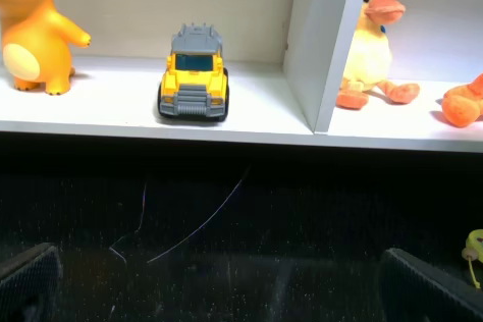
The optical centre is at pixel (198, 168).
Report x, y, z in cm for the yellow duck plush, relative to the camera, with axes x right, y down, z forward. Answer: (17.7, -11.7, 33.9)
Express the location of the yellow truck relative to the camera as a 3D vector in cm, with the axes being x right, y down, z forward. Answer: (-0.4, -6.4, 27.1)
